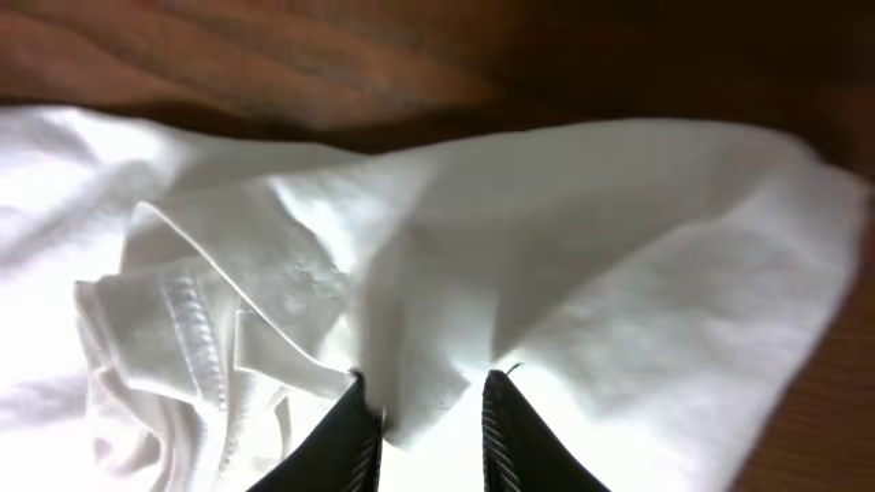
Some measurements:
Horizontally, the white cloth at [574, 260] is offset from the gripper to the right.
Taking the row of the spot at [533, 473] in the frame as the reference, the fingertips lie above it.
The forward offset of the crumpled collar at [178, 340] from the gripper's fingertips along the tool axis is 3.1 centimeters.
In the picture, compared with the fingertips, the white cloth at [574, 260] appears higher.
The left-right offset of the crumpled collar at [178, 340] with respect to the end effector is 7.3 centimeters to the left.
